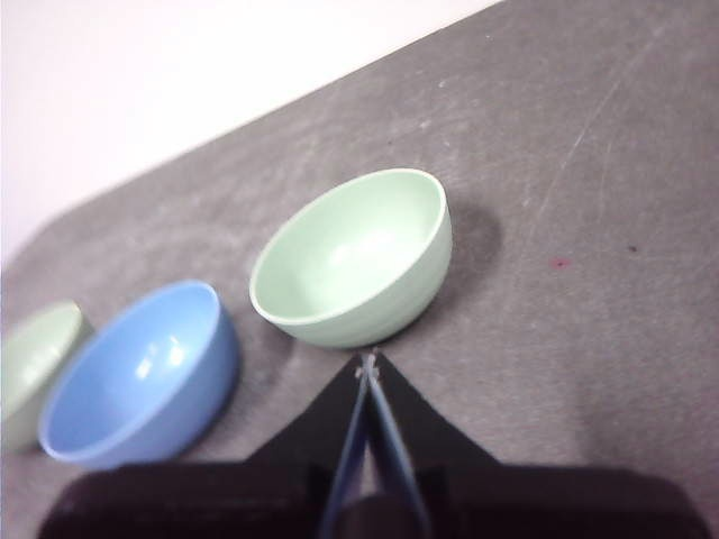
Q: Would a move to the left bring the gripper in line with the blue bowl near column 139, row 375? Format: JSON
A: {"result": true}
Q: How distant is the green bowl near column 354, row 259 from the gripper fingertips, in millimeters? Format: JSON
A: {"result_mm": 246}
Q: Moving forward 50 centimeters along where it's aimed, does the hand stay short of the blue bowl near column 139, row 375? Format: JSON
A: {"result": false}
